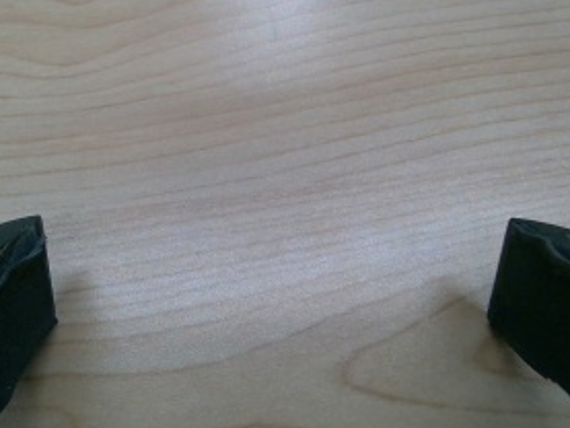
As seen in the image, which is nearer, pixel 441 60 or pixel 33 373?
pixel 33 373

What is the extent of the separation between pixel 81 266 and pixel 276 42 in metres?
0.08

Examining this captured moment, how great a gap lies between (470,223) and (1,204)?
11.4cm

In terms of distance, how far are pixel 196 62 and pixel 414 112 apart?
0.06 metres

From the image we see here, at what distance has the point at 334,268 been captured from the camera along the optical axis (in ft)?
0.34

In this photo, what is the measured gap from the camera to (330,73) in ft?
0.42

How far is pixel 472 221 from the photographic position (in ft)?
0.37

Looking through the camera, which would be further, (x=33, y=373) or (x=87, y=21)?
(x=87, y=21)

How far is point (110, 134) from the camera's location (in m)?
0.11

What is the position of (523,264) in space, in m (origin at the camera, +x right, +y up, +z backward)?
(0.039, -0.008, -0.079)

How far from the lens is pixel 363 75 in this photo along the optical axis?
130 millimetres

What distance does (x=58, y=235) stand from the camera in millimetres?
100

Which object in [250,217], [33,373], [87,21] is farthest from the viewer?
[87,21]

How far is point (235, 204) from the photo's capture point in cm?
10.8

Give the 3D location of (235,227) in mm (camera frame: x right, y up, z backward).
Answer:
(-12, -3, -106)

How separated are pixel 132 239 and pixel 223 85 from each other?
0.05 meters

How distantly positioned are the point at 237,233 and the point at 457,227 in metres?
0.05

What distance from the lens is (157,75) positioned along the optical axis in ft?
0.40

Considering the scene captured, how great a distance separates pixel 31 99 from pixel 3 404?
0.08m

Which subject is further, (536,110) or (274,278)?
(536,110)

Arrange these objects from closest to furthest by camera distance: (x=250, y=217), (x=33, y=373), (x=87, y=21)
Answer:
(x=33, y=373), (x=250, y=217), (x=87, y=21)

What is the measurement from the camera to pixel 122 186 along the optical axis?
0.11 metres

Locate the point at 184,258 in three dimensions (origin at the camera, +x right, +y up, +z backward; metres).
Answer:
(-0.023, -0.010, -0.101)
